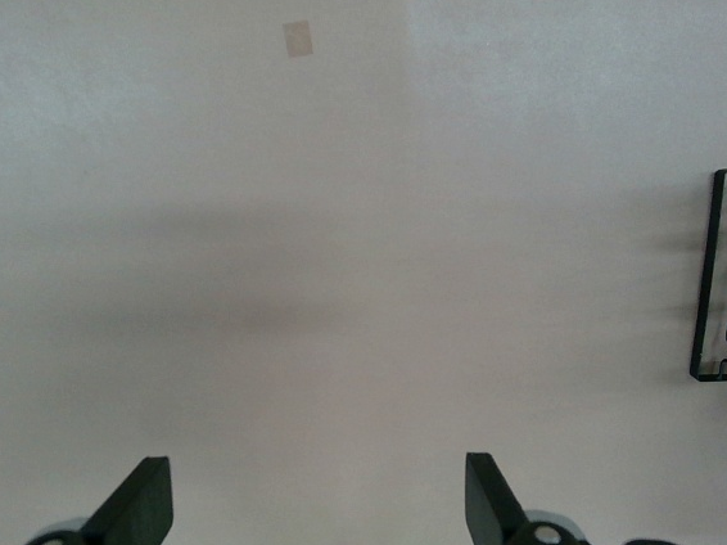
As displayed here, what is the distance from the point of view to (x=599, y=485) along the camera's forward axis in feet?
1.947

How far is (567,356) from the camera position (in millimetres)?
547

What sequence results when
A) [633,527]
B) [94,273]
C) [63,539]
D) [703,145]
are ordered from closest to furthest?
[63,539]
[703,145]
[94,273]
[633,527]

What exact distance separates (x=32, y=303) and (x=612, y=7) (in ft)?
2.149

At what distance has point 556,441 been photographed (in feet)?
1.894

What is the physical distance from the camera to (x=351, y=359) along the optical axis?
1.807ft

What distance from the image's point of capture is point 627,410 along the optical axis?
56.5cm

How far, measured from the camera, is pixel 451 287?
526 millimetres

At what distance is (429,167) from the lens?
1.615ft

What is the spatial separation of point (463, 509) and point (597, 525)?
0.548ft

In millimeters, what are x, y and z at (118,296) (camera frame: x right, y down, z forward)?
(-266, 26, 533)

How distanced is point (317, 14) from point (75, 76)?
0.792 feet

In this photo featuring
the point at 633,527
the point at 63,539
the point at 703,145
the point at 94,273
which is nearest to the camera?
the point at 63,539

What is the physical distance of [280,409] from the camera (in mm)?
570

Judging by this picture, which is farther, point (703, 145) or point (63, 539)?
point (703, 145)

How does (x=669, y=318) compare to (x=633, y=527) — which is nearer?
(x=669, y=318)

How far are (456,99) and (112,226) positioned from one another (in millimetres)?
371

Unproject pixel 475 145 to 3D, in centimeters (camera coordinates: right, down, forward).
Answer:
(10.9, -12.3, 48.6)

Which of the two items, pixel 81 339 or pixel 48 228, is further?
pixel 81 339

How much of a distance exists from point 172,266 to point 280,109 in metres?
0.199

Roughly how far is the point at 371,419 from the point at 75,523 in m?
0.408

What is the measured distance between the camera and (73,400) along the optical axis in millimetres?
570

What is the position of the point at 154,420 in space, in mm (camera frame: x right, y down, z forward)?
(-245, 174, 576)
